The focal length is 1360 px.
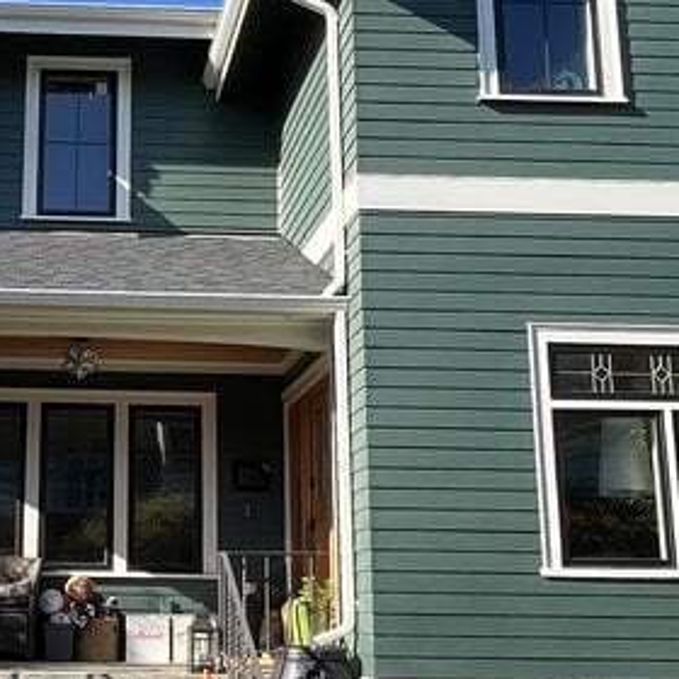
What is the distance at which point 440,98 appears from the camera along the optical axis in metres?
8.56

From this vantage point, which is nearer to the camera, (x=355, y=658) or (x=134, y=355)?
(x=355, y=658)

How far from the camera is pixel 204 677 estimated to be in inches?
339

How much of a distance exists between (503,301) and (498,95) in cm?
134

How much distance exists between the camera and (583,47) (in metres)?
8.85

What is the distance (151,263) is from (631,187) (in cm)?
356

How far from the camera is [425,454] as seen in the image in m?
8.09

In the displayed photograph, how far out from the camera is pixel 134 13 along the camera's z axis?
1137cm

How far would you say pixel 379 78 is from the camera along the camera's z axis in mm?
8525

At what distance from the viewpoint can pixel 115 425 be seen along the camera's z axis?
11.0 m

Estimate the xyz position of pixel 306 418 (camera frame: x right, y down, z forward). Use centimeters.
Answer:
(-25, 60, 1053)

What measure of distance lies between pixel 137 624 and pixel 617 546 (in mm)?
4096

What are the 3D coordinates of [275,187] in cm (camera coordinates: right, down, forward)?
(-55, -130, 1164)

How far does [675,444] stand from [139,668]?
3.80 meters

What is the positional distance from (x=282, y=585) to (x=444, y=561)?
312cm

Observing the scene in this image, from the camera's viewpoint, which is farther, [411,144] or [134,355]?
[134,355]

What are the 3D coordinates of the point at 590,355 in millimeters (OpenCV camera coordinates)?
(1540, 94, 8329)

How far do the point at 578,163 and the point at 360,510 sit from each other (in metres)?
2.58

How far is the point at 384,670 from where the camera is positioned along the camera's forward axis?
783cm

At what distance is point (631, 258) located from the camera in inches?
333

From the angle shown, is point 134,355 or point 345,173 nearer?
point 345,173
